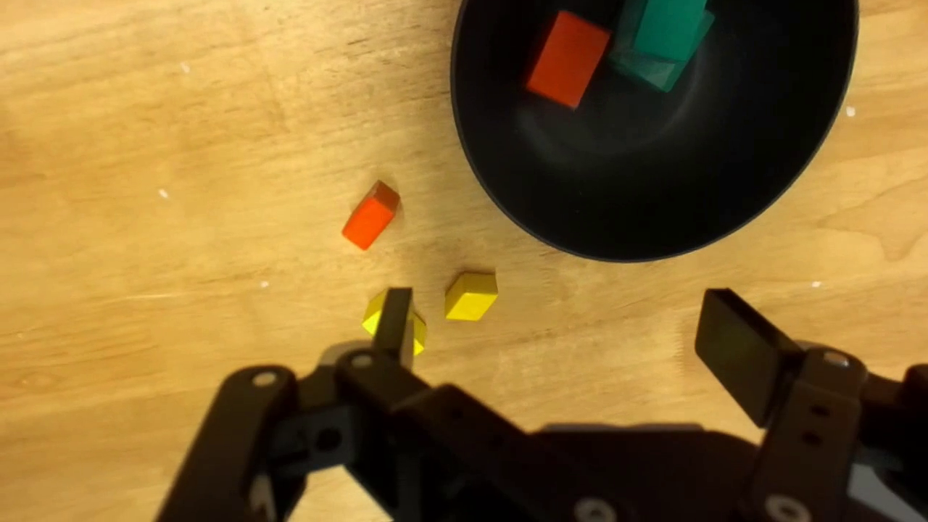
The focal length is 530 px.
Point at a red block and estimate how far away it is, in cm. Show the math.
Location: (569, 59)
Edge pixels: (542, 48), (593, 72)
Span in pixels = √((593 - 542)² + (72 - 48)²) = 56 px
Actual span ≈ 2.6 cm
Distance = focal length · actual span / span in pixels = 530 · 2.6 / 56 = 24.6 cm
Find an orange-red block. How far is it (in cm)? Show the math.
Location: (370, 217)
Edge pixels: (358, 204), (386, 227)
Span in pixels = √((386 - 358)² + (227 - 204)²) = 36 px
Actual span ≈ 1.9 cm
Distance = focal length · actual span / span in pixels = 530 · 1.9 / 36 = 28.0 cm
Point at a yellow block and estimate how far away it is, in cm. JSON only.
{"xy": [471, 296], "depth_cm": 30.7}
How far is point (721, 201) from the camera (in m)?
0.265
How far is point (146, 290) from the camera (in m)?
0.331
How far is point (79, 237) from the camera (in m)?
0.317
